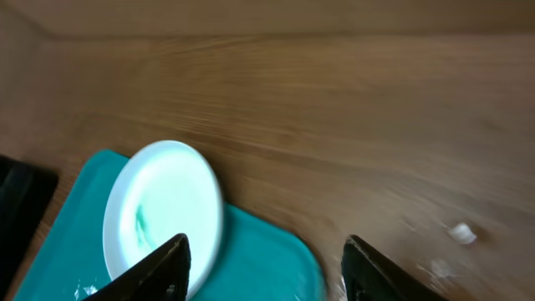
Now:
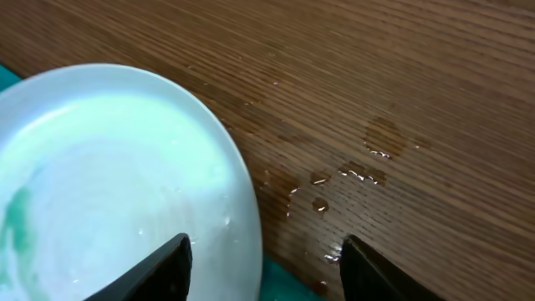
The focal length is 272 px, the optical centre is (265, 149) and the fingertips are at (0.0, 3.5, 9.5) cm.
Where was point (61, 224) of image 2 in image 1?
[156, 215]
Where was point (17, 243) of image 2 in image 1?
[142, 226]
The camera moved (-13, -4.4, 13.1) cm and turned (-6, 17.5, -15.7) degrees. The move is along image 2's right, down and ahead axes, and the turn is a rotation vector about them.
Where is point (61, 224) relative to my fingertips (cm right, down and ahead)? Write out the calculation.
In image 1: (156, 215)
Lens distortion: small
Corrected for the turn = (156, 215) rotated by (6, -17.5, 15.7) degrees = (32, 146)
Disparity in y = 146 - 224 = -78 px
Pixels from centre = 146 - 149 = -3 px
Depth = (focal length * move down - pixels from centre * move ahead) / disparity = (272 * (-4.4) - (-3) * 13.1) / (-78) = (-1196.8 - (-39.3)) / (-78) = -1157.5 / (-78) = 14.8 cm
Right of the camera ~ -11.2 cm
Down from the camera ~ 4.2 cm
From the fingertips = (right, down, depth) - fingertips = (-11.2, 4.2, 14.8) - (0.0, 3.5, 9.5) = (-11.2, 0.7, 5.3) cm
Would closing now pinch that exact spot? no
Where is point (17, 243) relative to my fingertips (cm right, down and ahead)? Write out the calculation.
In image 1: (142, 226)
Lens distortion: small
Corrected for the turn = (142, 226) rotated by (6, -17.5, 15.7) degrees = (9, 154)
Disparity in y = 154 - 243 = -89 px
Pixels from centre = 154 - 149 = 5 px
Depth = (focal length * move down - pixels from centre * move ahead) / disparity = (272 * (-4.4) - 5 * 13.1) / (-89) = (-1196.8 - 65.5) / (-89) = -1262.3 / (-89) = 14.2 cm
Right of the camera = (x - centre x) * depth / focal length = (17 - 265) * 14.2 / 272 = -12.9 cm
Down from the camera = (y - centre y) * depth / focal length = (243 - 149) * 14.2 / 272 = 4.9 cm
From the fingertips = (right, down, depth) - fingertips = (-12.9, 4.9, 14.2) - (0.0, 3.5, 9.5) = (-12.9, 1.4, 4.7) cm
Would closing now pinch that exact spot? no
